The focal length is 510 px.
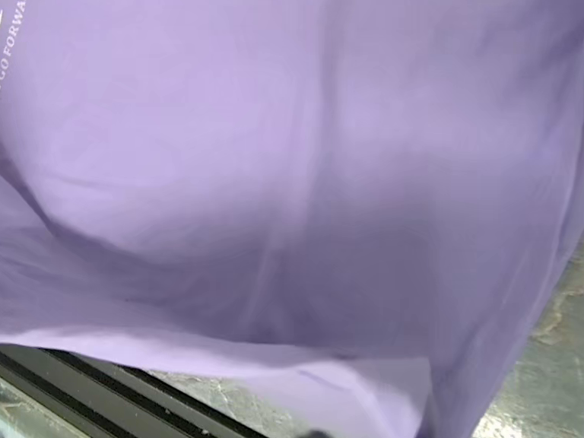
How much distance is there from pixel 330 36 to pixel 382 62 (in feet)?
0.101

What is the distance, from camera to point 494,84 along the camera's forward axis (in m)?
0.269

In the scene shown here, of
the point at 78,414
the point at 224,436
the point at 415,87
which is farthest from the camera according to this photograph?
the point at 78,414

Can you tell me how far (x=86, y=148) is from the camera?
336 mm

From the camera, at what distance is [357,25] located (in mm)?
283

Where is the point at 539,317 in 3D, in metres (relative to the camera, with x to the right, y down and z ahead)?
(0.107, 0.040, 0.283)

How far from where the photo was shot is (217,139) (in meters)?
0.309

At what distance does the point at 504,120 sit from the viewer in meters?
0.271

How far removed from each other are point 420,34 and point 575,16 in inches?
2.35

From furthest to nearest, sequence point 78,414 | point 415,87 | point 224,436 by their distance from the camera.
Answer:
point 78,414
point 224,436
point 415,87

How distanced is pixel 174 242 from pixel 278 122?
0.318ft

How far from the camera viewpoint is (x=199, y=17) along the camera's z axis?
0.307m

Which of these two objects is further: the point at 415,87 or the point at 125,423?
the point at 125,423

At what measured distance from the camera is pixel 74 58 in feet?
1.102

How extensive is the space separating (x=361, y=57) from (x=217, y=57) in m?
0.083

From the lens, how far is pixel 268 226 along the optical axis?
0.307 m

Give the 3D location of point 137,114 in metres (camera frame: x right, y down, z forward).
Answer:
(-0.103, -0.065, 0.324)

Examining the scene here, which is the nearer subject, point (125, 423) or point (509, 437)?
point (509, 437)

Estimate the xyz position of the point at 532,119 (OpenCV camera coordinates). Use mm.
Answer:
(103, -44, 269)

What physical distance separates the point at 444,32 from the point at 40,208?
0.277 metres

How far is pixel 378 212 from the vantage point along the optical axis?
11.39 inches

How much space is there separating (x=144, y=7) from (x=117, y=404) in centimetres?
25.9

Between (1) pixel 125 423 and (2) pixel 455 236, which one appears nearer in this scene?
(2) pixel 455 236
